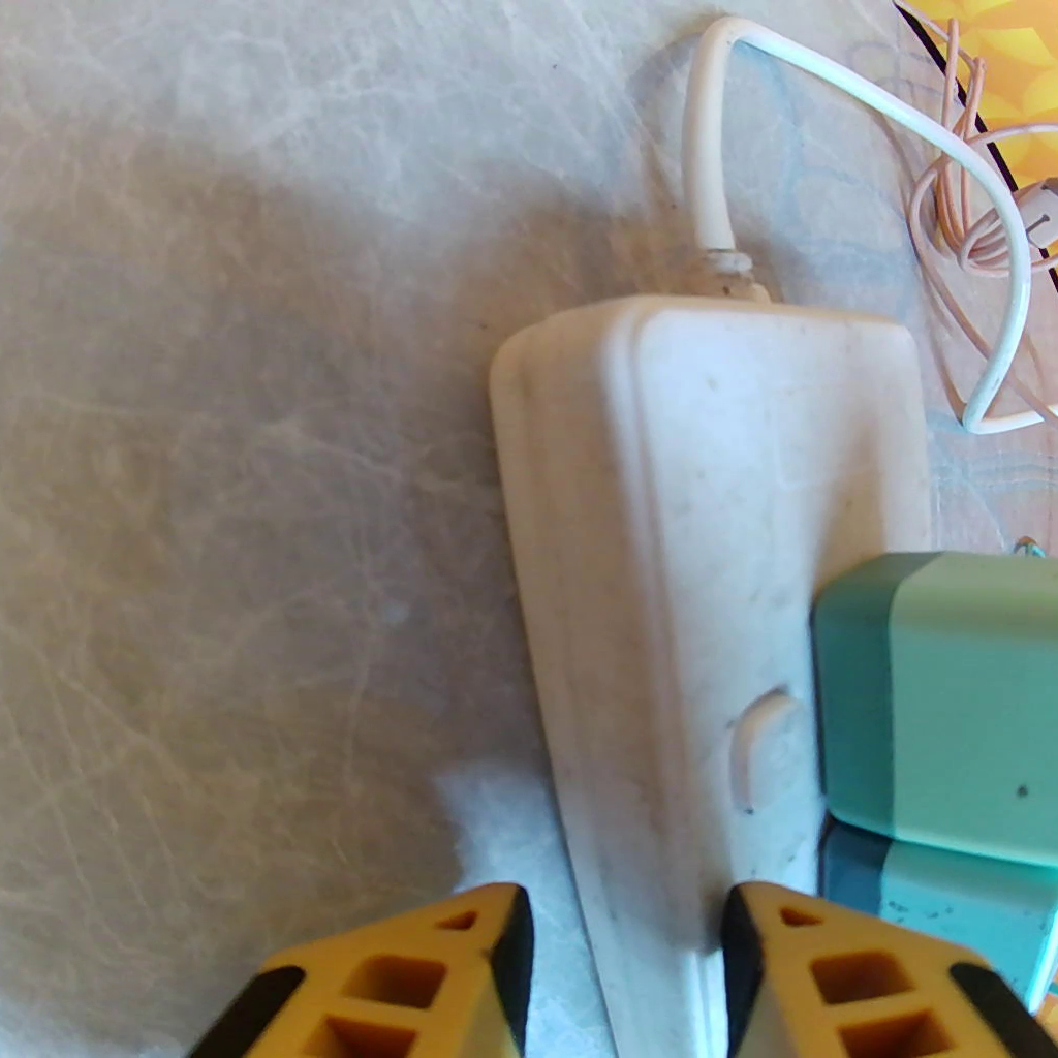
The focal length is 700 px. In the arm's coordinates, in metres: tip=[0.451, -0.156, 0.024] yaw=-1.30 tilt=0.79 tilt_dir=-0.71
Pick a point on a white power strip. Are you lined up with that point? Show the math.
White power strip: at (697, 466)
Where the gripper would land if it went straight down: (515, 840)
Offset right in the picture ≈ 0.004 m
Offset up in the picture ≈ 0.057 m
Picture right, in the arm's axes = (cos(yaw), sin(yaw)) = (cos(-1.30), sin(-1.30)) = (0.267, -0.964)
Picture up, in the arm's axes = (-sin(yaw), cos(yaw)) = (0.964, 0.267)
Move = offset right · picture right + offset up · picture up = 0.004 · (0.267, -0.964) + 0.057 · (0.964, 0.267) = (0.056, 0.011) m
Goal = tip + move = (0.451, -0.156) + (0.056, 0.011) = (0.507, -0.145) m
Length of the move = √(0.056² + 0.011²) = 0.057 m
Lined up (within 0.02 m)? 0.057 ≥ 0.02, so no
